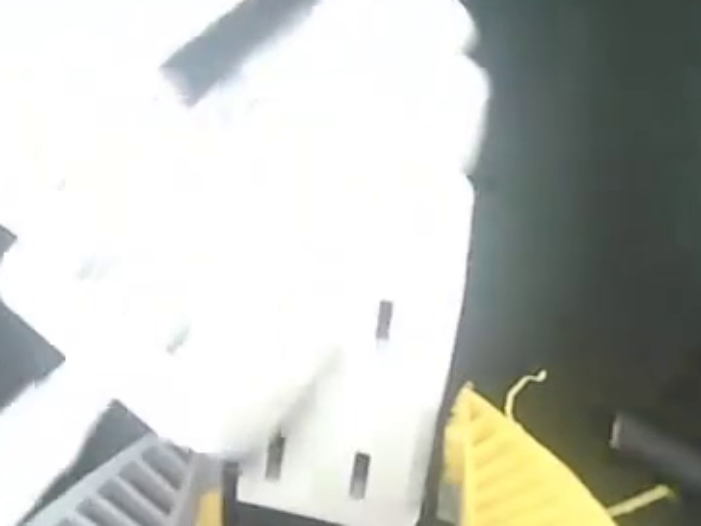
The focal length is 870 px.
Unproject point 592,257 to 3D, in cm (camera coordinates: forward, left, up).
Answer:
(13.4, -3.7, 0.1)

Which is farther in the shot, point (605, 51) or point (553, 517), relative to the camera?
point (605, 51)

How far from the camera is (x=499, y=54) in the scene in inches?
4.95

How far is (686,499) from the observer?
146 mm

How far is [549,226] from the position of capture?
0.434 ft

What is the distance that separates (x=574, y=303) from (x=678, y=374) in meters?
0.021

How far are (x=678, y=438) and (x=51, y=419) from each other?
100 mm

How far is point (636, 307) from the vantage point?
0.137 meters

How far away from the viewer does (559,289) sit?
0.443 feet

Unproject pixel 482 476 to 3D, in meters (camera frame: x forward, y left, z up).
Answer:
(0.110, -0.017, -0.027)

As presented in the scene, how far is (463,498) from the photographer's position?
0.352 ft

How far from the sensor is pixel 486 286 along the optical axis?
13.4 cm

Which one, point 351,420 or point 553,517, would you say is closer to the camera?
point 553,517

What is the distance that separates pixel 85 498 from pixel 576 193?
0.265ft

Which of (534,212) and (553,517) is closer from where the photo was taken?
(553,517)

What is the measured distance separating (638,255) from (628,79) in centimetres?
2.6

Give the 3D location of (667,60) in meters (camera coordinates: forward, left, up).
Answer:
(0.128, -0.045, 0.029)

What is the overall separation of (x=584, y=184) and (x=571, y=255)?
1.1cm

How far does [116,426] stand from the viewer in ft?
0.445

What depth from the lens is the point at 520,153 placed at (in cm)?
12.9
